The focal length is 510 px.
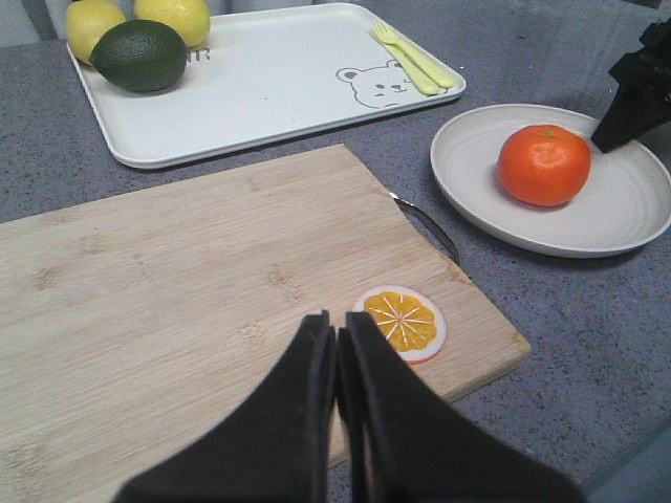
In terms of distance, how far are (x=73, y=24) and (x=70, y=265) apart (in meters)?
0.297

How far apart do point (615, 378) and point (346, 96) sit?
36.3 cm

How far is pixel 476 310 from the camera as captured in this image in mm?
331

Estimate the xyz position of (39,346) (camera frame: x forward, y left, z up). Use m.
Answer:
(0.286, 0.164, -0.065)

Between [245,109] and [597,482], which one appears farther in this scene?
[245,109]

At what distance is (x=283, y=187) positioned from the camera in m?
0.407

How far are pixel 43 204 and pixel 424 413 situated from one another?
0.393 m

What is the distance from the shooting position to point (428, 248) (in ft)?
1.212

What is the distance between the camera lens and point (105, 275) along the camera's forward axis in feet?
1.071

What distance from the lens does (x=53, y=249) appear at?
1.106ft

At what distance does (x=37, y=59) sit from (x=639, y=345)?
61.3 centimetres

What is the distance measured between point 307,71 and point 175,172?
22.3 cm

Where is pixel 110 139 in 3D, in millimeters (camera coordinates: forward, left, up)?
(440, 192, 75)

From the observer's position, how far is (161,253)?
1.131 feet

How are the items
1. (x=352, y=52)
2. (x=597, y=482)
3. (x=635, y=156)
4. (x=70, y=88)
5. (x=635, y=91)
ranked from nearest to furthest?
(x=597, y=482)
(x=635, y=91)
(x=635, y=156)
(x=70, y=88)
(x=352, y=52)

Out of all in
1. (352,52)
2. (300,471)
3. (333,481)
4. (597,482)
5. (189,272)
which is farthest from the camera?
(352,52)

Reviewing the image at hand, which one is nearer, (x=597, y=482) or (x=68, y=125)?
(x=597, y=482)

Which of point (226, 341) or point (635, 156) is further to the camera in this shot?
point (635, 156)

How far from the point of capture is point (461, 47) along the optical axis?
2.221 ft

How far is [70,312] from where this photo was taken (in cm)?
30.4

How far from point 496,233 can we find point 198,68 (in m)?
0.365

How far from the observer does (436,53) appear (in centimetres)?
65.3

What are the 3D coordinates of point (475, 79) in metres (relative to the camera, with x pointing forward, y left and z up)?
(0.612, -0.165, 0.177)
